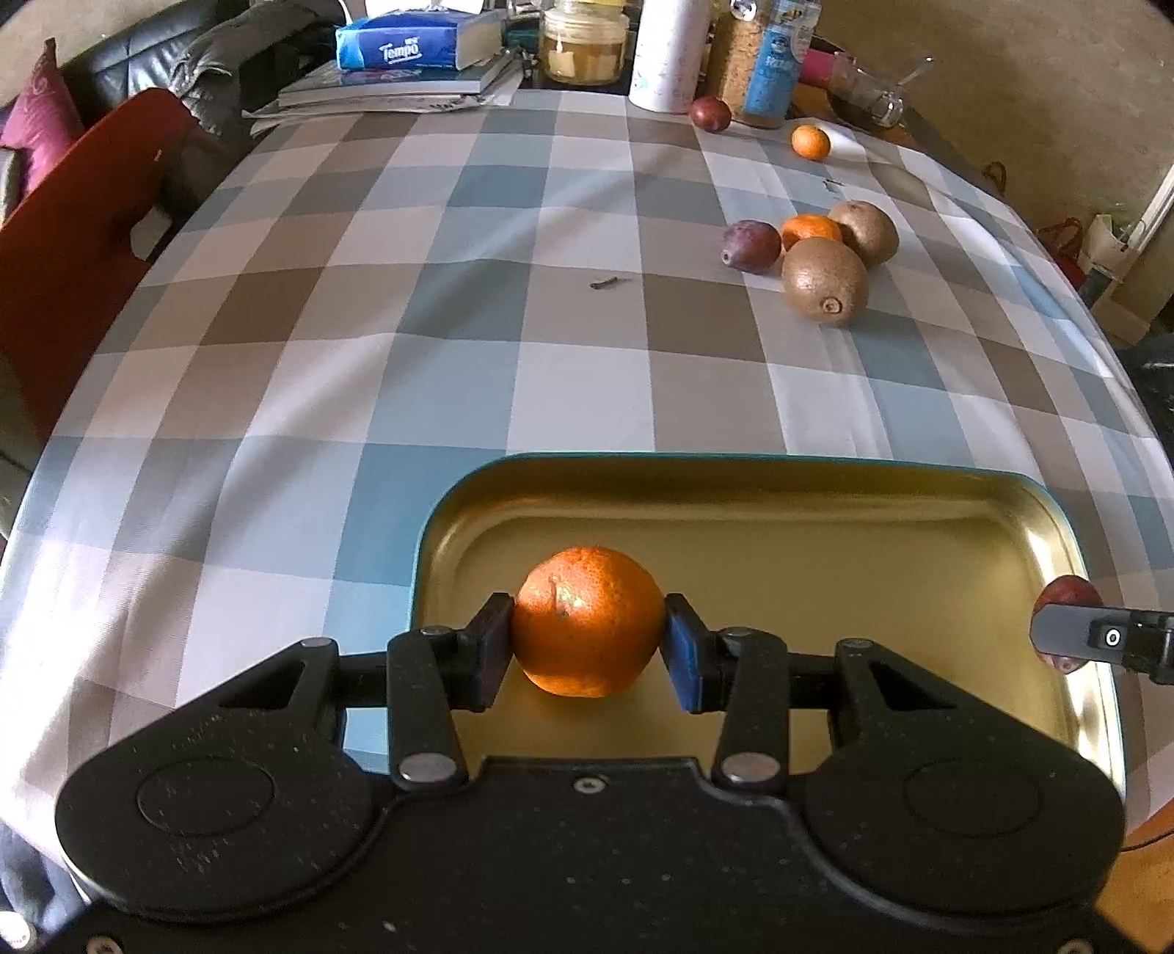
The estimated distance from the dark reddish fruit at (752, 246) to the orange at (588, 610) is 25.3 cm.
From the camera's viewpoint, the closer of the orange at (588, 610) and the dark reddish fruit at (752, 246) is the orange.
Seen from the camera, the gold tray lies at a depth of 22.1 cm.
